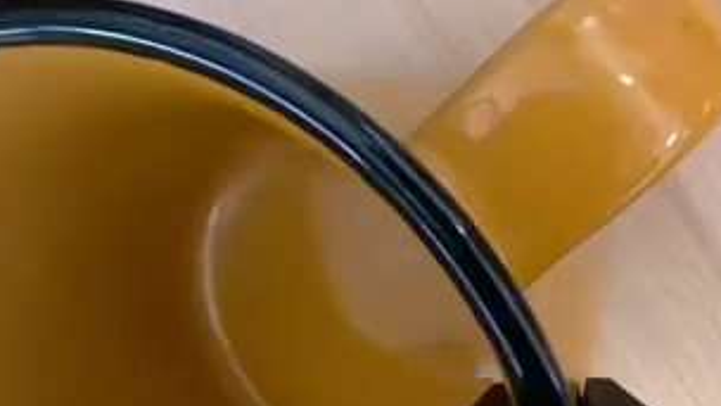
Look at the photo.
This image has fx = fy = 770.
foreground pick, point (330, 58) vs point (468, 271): point (468, 271)
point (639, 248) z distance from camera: 315 millimeters
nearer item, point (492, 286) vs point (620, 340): point (492, 286)
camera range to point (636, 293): 319 millimeters
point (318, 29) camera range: 344 millimeters
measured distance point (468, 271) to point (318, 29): 271 millimeters
